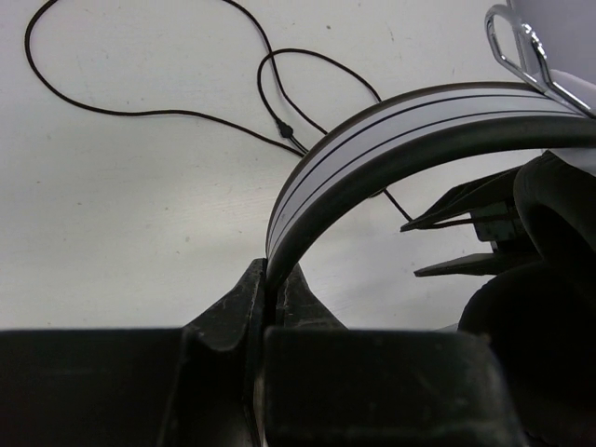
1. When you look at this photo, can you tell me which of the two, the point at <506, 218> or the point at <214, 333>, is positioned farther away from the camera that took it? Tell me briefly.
The point at <506, 218>, I'd say.
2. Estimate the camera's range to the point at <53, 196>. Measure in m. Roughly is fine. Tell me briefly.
The camera is 0.41 m from the point at <53, 196>.
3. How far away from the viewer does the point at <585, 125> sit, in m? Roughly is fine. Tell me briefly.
About 0.09 m from the camera.
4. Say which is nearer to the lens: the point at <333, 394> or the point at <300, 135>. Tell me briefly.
Pretty sure it's the point at <333, 394>.
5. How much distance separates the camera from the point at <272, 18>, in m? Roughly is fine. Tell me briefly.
Looks like 0.51 m.
